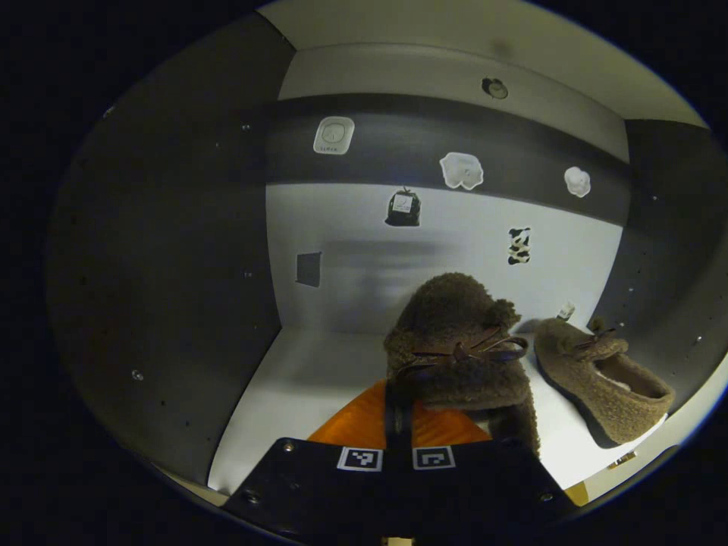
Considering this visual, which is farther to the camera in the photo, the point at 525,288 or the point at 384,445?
the point at 525,288

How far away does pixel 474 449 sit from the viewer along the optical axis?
0.184 feet

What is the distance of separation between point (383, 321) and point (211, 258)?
20.5cm

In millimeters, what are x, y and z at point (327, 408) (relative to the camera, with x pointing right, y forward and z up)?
(-37, 183, -135)

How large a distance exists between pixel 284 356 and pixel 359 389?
0.096 m

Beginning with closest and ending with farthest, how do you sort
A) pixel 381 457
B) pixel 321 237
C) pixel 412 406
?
pixel 381 457
pixel 412 406
pixel 321 237

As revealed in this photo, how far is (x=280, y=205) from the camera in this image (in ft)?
0.773

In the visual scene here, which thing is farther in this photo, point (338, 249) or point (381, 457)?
point (338, 249)

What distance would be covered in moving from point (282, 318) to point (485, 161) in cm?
31.3

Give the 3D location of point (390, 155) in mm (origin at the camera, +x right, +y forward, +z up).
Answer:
(22, 206, 128)

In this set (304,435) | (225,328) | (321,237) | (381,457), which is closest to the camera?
(381,457)

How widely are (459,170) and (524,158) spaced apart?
8.0 cm

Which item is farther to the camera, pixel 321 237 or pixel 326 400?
pixel 321 237

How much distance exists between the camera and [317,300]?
28.1 centimetres

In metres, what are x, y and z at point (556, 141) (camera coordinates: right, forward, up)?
(0.210, 0.171, 0.177)

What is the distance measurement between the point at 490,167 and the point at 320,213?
0.182 metres

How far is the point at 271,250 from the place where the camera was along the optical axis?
25.8 centimetres

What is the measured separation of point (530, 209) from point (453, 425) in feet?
0.825

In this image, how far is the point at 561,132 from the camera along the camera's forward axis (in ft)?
0.535

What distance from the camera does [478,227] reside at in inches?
9.02

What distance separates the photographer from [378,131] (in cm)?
19.6

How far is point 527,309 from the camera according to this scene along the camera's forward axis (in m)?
0.267

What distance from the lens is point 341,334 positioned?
294 mm
